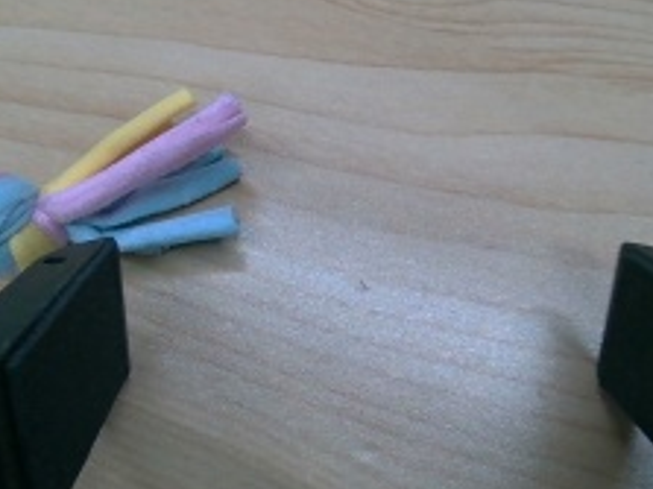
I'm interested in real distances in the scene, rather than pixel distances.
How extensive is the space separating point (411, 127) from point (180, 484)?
7.7 centimetres

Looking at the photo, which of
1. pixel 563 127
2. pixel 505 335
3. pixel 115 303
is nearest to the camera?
pixel 115 303

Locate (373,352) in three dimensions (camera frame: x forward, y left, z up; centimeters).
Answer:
(10.4, -0.8, -1.8)

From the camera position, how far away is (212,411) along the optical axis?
0.323 ft

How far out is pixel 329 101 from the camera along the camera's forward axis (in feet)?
0.419

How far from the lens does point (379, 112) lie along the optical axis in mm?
126

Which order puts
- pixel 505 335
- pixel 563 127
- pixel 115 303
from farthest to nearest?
pixel 563 127, pixel 505 335, pixel 115 303

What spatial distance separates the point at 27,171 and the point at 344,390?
0.072 m

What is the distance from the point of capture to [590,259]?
11.3 cm

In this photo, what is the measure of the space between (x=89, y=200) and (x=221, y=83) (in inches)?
1.59

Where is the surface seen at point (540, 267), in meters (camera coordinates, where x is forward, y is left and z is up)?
(0.112, -0.037, -0.004)

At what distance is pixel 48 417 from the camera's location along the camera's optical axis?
66 mm

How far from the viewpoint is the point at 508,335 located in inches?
4.17

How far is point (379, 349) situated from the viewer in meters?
0.104

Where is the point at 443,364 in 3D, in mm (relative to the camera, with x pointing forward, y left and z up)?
(103, -19, -20)

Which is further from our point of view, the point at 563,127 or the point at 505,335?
the point at 563,127

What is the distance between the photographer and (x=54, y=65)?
13.0 cm

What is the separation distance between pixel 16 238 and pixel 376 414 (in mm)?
62

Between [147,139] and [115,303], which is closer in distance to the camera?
[115,303]

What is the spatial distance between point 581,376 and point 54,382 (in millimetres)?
79

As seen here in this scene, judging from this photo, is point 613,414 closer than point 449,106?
Yes

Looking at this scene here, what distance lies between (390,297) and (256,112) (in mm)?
46

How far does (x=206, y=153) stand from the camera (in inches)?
4.50
